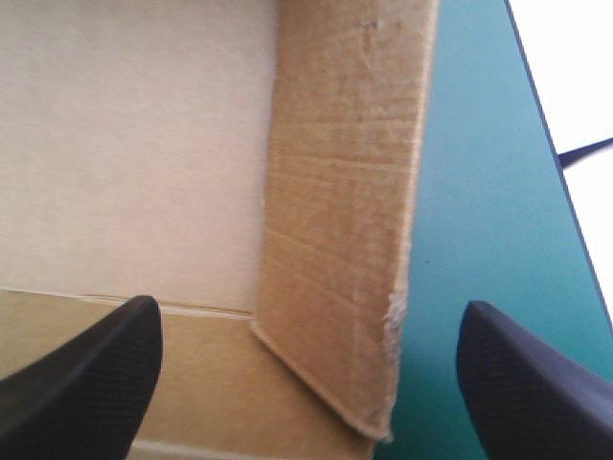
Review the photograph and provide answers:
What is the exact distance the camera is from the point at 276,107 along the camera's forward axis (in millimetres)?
234

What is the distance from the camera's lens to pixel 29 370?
3.28 inches

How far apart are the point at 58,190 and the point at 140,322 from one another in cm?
17.5

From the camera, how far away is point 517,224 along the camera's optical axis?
0.793 ft

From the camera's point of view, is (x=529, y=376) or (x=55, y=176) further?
(x=55, y=176)

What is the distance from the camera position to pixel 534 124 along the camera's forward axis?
0.24 meters

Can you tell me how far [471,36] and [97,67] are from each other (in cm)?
18.7

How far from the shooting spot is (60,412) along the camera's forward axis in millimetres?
75

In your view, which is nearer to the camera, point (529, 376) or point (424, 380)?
point (529, 376)

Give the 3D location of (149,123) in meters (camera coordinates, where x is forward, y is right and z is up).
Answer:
(0.244, -0.080, 0.043)

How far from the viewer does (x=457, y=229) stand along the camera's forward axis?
0.24 m

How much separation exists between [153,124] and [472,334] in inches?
7.52

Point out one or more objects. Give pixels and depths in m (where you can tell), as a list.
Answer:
- upright end wall [340,241]
- tray floor [135,144]: 0.246 m

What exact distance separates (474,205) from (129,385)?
7.50 inches

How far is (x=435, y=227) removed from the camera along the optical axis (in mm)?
244

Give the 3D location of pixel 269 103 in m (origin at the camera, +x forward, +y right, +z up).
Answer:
(0.239, -0.018, 0.053)

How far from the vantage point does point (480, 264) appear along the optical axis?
244 mm
